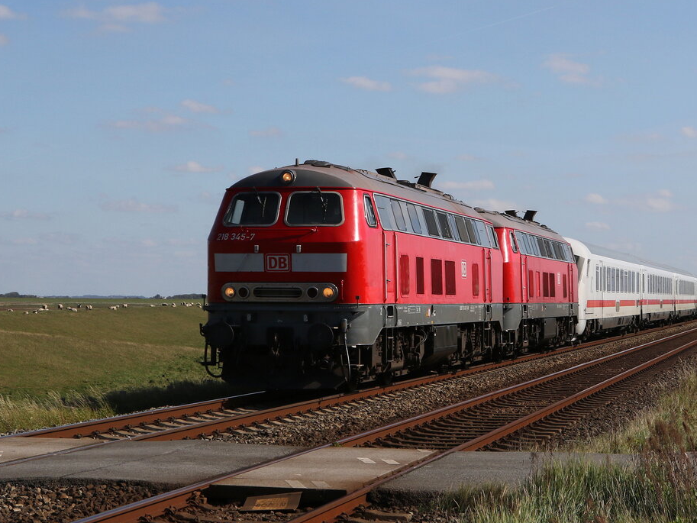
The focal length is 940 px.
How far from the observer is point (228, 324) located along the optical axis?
51.4 ft

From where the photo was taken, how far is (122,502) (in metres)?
8.33

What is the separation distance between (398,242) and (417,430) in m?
5.12

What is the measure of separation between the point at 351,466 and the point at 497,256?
604 inches

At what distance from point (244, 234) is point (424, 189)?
613cm

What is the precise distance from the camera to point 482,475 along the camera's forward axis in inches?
358

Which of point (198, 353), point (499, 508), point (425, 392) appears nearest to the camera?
point (499, 508)

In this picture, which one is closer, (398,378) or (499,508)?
(499,508)

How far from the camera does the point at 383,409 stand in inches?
600

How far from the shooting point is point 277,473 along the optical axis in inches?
361

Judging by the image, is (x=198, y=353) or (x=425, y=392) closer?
(x=425, y=392)

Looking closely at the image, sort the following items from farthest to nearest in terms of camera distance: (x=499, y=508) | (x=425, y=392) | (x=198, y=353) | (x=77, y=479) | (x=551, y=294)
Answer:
(x=198, y=353), (x=551, y=294), (x=425, y=392), (x=77, y=479), (x=499, y=508)

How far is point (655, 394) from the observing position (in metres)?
18.0

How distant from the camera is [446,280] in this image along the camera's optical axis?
65.6 ft

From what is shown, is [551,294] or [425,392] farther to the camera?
[551,294]

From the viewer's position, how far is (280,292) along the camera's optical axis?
1577cm

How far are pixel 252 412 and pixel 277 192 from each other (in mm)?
3929

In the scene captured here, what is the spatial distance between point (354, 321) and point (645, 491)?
26.6ft

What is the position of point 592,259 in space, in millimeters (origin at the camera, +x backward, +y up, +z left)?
(-39006, 95, -10219)

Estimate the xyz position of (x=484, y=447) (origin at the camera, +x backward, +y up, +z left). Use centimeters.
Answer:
(-1137, -225, -165)

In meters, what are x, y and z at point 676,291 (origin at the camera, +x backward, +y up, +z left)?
(-64.04, -2.05, -22.57)

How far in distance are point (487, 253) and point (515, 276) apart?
296 centimetres

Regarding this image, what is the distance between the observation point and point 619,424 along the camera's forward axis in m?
13.7
